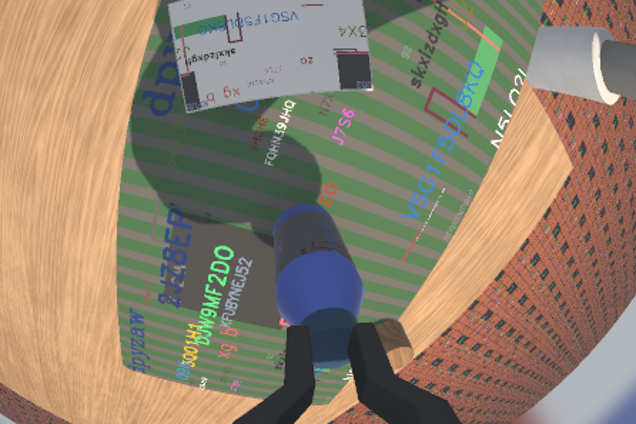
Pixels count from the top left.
How far to the left or right of where the gripper is pointing is the box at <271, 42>?
A: right 0.9 inches
B: left 0.9 inches
B
What is the Euclidean distance from the gripper fingertips to the bottle?
A: 0.7 inches
B: 0.4 inches
C: 1.2 inches
D: 0.2 inches
C
L/R offset to the cylinder from the tips?
A: left 3.7 inches
B: right 3.7 inches
B
Measure the gap from the fingertips to the spot at <536, 120>.
A: 5.2 inches
B: 10.8 inches
C: 22.4 inches
D: 46.2 inches
B
Tell me how far the end effector's fingertips are from the spot at <502, 64>.
A: 14.1 inches
B: 9.9 inches
B
Forward gap along the tool axis between gripper tips and the cylinder?
A: 3.3 inches
B: 5.2 inches
A
Along the gripper's forward direction, how far do the fingertips have left to the box?
A: 2.1 inches
B: 0.6 inches
C: 4.0 inches
D: 1.1 inches
A
What is the depth gap between the gripper fingertips and the spot at <438, 9>, along the approach direction only?
A: 4.9 inches
B: 2.4 inches
C: 10.1 inches
A
